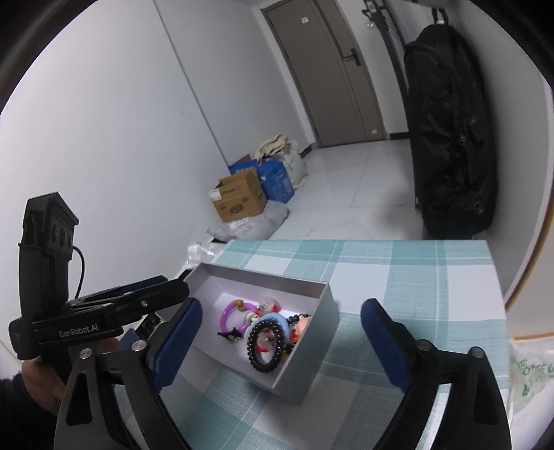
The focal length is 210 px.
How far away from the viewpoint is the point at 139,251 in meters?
0.893

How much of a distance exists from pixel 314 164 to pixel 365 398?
81.18 inches

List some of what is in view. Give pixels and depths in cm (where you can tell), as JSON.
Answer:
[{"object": "black bead bracelet", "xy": [262, 360]}, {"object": "open grey box", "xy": [313, 332], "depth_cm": 15.1}, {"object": "black bag", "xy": [446, 131], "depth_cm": 22.8}, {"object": "teal plaid tablecloth", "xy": [398, 270], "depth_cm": 22.4}, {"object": "blue ring", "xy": [280, 320]}, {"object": "purple bangle", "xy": [227, 313]}]

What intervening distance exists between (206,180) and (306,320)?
1223 millimetres

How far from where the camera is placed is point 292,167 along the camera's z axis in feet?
4.953

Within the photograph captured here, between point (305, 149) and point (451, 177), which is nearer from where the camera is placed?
point (451, 177)

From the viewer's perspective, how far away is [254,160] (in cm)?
125.8

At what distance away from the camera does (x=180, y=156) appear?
3.422 ft

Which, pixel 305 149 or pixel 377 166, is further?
pixel 305 149

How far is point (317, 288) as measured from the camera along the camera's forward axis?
18.2 centimetres

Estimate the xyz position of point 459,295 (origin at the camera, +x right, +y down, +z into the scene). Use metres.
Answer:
(0.183, 0.057, 0.158)

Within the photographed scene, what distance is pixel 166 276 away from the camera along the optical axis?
101.9 cm

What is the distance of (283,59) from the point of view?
1.735 metres

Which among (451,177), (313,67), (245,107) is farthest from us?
(313,67)

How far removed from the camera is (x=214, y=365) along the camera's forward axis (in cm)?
20.5

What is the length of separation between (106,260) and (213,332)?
2.906 ft

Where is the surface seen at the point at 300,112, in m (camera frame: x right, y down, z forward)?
(0.213, -1.486, 2.158)

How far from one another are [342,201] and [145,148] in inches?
45.91
